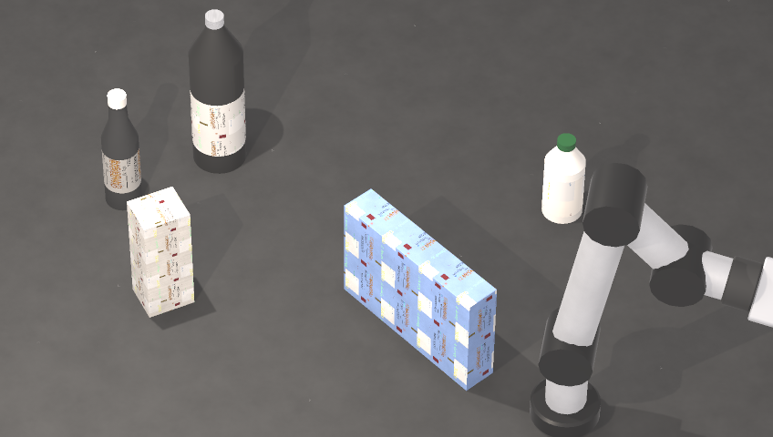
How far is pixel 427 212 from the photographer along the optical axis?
5314 millimetres

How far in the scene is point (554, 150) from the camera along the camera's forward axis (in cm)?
522.6

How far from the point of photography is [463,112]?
547.8 centimetres

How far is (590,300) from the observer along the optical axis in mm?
4782

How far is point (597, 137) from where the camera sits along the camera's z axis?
544.0cm

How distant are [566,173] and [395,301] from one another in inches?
14.43

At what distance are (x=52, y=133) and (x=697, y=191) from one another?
1073mm

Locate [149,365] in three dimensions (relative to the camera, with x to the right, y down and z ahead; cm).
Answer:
(-36.9, 22.9, 507.8)

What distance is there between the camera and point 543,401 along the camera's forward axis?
4.99 m

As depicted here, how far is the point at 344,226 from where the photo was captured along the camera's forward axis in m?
5.09

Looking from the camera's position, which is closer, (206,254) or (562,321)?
(562,321)

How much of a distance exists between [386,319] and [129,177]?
1.602 feet

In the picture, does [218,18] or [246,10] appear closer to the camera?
[218,18]

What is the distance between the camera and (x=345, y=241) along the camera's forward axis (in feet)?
16.77

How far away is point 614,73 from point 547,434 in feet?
2.68

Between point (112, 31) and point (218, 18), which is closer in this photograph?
point (218, 18)

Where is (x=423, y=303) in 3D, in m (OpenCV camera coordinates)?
(0.057, 0.131, 5.015)
